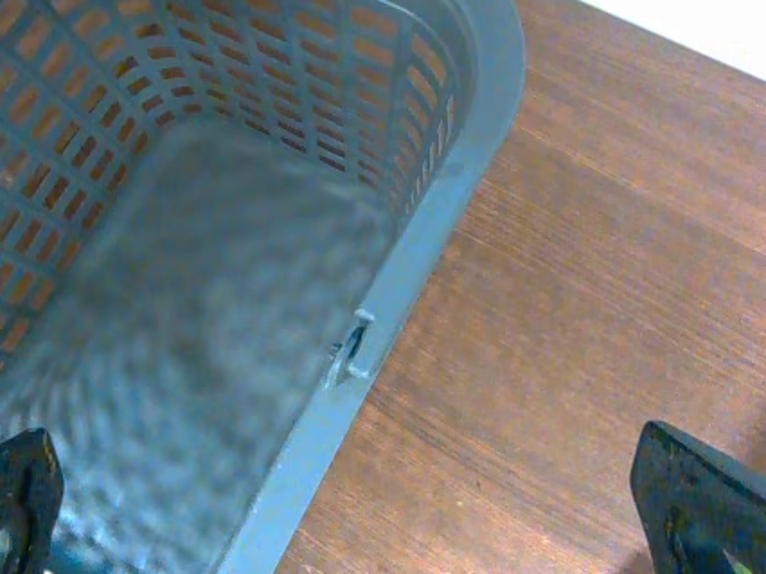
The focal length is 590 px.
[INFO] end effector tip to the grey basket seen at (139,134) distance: 442 millimeters
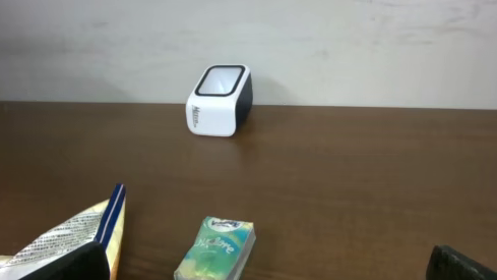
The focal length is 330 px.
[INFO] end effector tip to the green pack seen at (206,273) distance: 203 millimeters
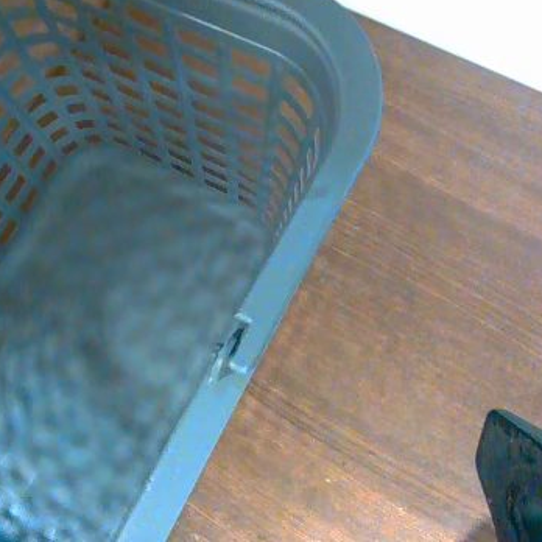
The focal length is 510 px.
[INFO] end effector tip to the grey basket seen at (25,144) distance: 430 millimeters
